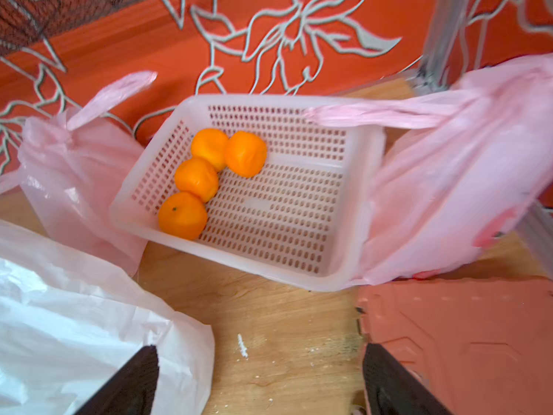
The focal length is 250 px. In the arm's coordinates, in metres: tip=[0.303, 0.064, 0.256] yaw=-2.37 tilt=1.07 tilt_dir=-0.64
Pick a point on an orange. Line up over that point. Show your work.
Orange: at (181, 211)
Spot straight below the gripper: (316, 382)
Error right in the image ≈ -0.182 m
Error up in the image ≈ 0.209 m
Image right, in the arm's axes = (cos(yaw), sin(yaw)) = (cos(-2.37), sin(-2.37)) = (-0.717, -0.697)
Image up, in the arm's axes = (-sin(yaw), cos(yaw)) = (0.697, -0.717)
Move = error right × image right + error up × image up = -0.182 × (-0.717, -0.697) + 0.209 × (0.697, -0.717) = (0.276, -0.023) m
Goal = tip + move = (0.303, 0.064) + (0.276, -0.023) = (0.579, 0.041) m
Length of the move = √(0.276² + (-0.023)²) = 0.277 m
Already lined up (within 0.02 m)? 0.277 ≥ 0.02, so no
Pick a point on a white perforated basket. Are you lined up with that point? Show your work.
White perforated basket: at (287, 219)
Spot straight below the gripper: (316, 382)
Error right in the image ≈ -0.023 m
Error up in the image ≈ 0.205 m
Image right, in the arm's axes = (cos(yaw), sin(yaw)) = (cos(-2.37), sin(-2.37)) = (-0.717, -0.697)
Image up, in the arm's axes = (-sin(yaw), cos(yaw)) = (0.697, -0.717)
Move = error right × image right + error up × image up = -0.023 × (-0.717, -0.697) + 0.205 × (0.697, -0.717) = (0.159, -0.131) m
Goal = tip + move = (0.303, 0.064) + (0.159, -0.131) = (0.462, -0.067) m
Length of the move = √(0.159² + (-0.131)²) = 0.206 m
Lined up (within 0.02 m)? 0.206 ≥ 0.02, so no
